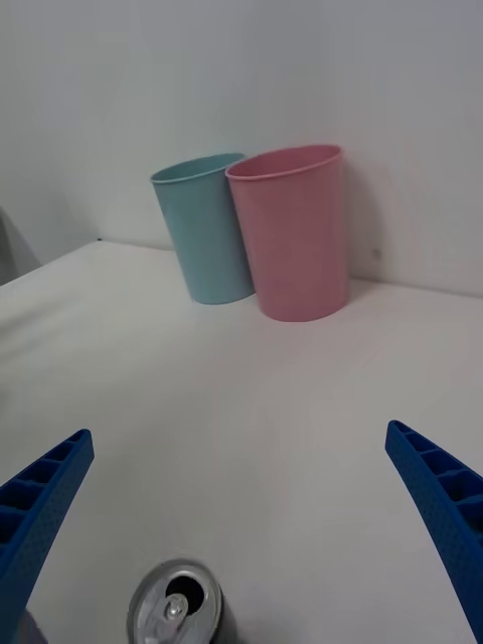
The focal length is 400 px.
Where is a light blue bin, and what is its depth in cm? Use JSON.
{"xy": [198, 208], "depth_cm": 61.2}
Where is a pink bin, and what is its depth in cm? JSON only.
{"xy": [292, 224], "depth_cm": 52.2}
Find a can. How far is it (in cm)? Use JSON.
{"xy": [176, 600], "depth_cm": 21.3}
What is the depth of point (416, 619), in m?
0.266
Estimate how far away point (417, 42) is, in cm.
45.7
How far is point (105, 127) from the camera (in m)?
0.915
